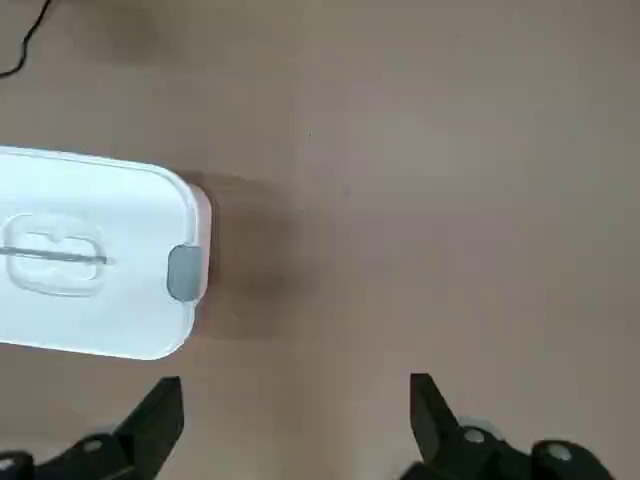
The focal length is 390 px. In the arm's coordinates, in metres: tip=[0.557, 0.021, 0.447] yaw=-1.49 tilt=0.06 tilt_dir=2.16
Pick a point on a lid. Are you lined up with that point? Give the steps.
Lid: pixel (85, 256)
Where the gripper would land: (330, 237)
Error right in the image: about -0.286 m
Error up in the image: about -0.004 m
Image right, in the arm's axes = (cos(yaw), sin(yaw)) = (cos(-1.49), sin(-1.49)) = (0.081, -0.997)
Image up, in the arm's axes = (-sin(yaw), cos(yaw)) = (0.997, 0.081)
Move = error right * image right + error up * image up = -0.286 * (0.081, -0.997) + (-0.004) * (0.997, 0.081) = (-0.027, 0.285) m
Target = tip + move = (0.557, 0.021) + (-0.027, 0.285) = (0.530, 0.306) m
Length of the move = sqrt((-0.027)^2 + 0.285^2) = 0.286 m
Lined up (within 0.02 m)? 0.286 >= 0.02, so no
